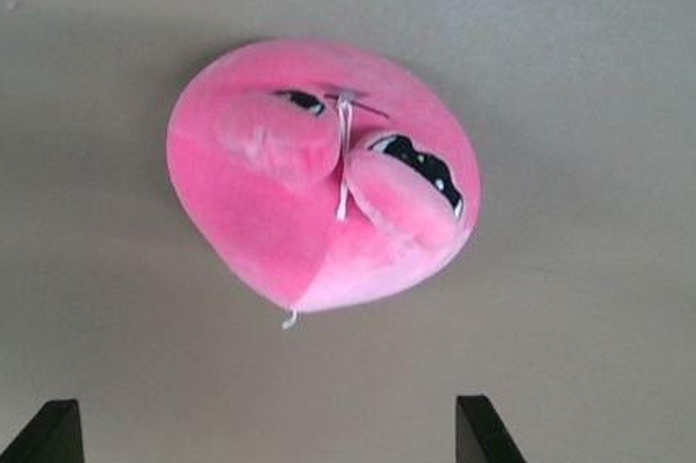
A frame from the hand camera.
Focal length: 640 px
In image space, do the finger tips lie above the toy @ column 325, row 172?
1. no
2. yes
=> 1
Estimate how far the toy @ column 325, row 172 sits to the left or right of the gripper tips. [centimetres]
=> Right: 1.8 cm
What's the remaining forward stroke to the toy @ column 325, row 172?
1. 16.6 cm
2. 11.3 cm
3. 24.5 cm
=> 2
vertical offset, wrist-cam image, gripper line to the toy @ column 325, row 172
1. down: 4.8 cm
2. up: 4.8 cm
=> 2
